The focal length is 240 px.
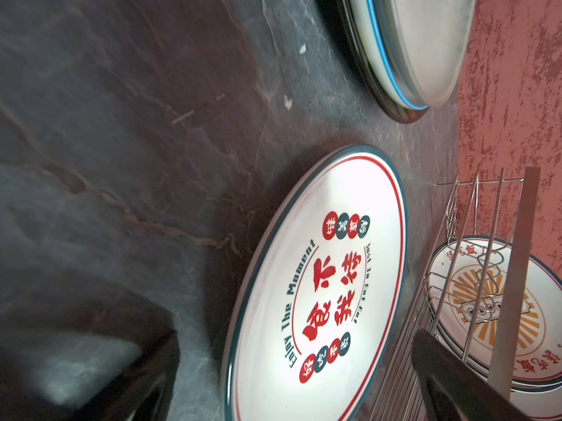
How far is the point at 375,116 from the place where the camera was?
19.6cm

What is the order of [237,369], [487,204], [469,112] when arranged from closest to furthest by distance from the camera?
[237,369], [469,112], [487,204]

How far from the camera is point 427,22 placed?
17.1 cm

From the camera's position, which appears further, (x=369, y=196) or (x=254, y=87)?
(x=369, y=196)

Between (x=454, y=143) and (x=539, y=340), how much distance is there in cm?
30.0

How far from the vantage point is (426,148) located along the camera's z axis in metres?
0.31

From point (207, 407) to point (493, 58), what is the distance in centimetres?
54.6

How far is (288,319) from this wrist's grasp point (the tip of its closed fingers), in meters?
0.05

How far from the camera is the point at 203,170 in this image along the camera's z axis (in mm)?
99

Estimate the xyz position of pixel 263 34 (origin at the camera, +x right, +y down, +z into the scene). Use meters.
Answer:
(-0.008, -0.075, 0.108)

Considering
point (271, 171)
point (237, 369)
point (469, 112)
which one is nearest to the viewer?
point (237, 369)

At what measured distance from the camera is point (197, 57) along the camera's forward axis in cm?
9.1

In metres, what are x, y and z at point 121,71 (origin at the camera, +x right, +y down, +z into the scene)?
(-0.049, -0.040, 0.076)

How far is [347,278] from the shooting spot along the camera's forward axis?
188mm

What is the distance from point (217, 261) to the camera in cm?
10.9

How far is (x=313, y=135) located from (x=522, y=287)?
0.24 meters

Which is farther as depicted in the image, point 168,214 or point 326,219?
point 326,219

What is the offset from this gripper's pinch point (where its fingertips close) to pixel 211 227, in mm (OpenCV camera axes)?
(-35, -44, 11)

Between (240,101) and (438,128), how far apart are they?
0.34m

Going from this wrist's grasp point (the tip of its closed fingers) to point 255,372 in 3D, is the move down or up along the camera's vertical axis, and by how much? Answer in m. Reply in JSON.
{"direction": "down", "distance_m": 0.027}

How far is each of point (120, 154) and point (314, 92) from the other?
0.10 m

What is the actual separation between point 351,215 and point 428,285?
23.5 cm

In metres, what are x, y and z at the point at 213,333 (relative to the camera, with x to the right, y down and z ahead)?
(-0.031, 0.054, 0.114)

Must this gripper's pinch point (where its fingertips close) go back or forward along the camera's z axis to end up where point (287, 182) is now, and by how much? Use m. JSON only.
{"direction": "forward", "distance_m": 0.040}

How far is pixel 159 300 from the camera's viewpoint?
0.09 meters

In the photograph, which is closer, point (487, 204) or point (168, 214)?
point (168, 214)

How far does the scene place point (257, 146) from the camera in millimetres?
115
